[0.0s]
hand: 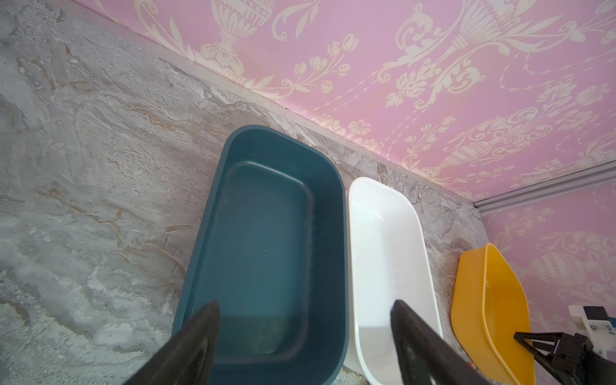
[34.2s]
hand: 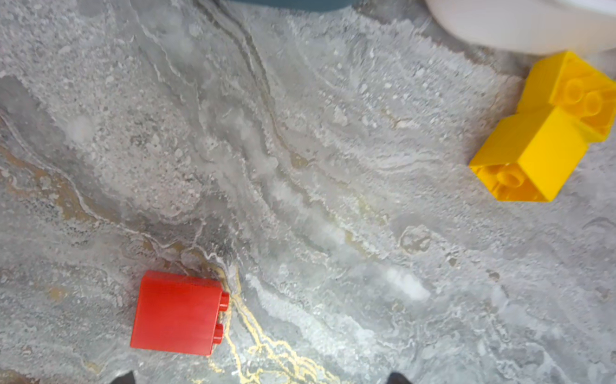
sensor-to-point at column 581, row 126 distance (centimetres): 21
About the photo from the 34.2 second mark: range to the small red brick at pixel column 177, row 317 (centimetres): 14
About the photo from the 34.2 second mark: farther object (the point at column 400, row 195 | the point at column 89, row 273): point at column 400, row 195
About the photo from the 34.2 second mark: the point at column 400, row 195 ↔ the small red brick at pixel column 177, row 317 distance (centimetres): 14
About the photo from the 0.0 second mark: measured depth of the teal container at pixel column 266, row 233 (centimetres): 28
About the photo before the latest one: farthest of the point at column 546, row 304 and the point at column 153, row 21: point at column 546, row 304
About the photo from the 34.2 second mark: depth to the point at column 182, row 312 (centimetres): 14
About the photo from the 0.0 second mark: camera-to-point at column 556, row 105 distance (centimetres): 39
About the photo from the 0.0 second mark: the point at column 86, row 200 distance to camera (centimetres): 20
